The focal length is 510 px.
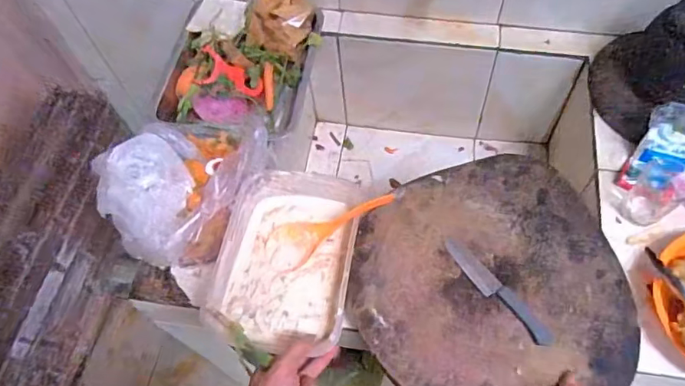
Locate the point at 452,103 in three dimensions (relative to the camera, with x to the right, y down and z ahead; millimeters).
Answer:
(242, -197, 1105)

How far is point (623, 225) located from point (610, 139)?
0.170 metres

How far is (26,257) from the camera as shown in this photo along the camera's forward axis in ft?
3.876

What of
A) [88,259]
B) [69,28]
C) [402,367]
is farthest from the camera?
[88,259]

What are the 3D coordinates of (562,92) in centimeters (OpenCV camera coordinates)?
(43.9, -20.0, 98.6)

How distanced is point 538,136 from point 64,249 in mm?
1151

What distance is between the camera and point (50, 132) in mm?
1244

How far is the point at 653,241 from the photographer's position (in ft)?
2.323

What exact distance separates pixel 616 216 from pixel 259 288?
518 mm

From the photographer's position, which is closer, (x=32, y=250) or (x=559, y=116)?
(x=559, y=116)

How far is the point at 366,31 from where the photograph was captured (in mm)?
954

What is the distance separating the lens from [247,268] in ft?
2.337

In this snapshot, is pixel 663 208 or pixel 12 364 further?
pixel 12 364

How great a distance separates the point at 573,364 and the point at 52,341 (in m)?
1.233

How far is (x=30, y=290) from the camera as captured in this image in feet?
3.989

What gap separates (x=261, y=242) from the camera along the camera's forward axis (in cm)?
72.8

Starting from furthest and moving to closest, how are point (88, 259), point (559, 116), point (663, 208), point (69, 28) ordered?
point (88, 259), point (69, 28), point (559, 116), point (663, 208)

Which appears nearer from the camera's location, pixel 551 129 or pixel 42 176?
pixel 551 129

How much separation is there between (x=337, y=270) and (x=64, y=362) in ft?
3.331

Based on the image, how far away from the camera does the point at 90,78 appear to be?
1.295 metres

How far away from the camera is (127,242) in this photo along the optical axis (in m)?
0.701

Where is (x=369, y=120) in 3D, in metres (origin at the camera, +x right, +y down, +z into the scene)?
(0.062, -0.163, 1.149)

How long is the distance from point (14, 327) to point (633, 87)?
1.345 metres
